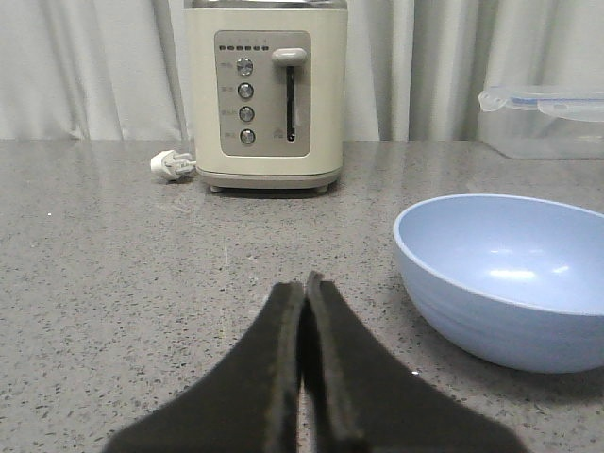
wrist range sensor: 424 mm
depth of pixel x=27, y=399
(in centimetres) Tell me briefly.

It's about 21.3 centimeters away.

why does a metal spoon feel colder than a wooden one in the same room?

metal conducts heat away from your hand faster than wood does.

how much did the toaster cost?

can't tell from the photo

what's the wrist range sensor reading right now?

424 mm

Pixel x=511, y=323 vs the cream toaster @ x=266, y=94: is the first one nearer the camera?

Yes

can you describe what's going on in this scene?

a speckled grey countertop has a light blue bowl on the right and a cream toaster with a dark lever slot and round buttons at the back. a clear plastic container or lid sits in the back right corner, and a white plug lies beside the toaster. the dark tips of a gripper poke in from the bottom edge.

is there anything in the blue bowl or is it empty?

it looks empty

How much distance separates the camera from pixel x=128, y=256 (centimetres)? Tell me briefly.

Looks like 34.4 centimeters.

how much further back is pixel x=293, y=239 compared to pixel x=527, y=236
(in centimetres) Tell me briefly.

Around 7.3 centimeters, I think.

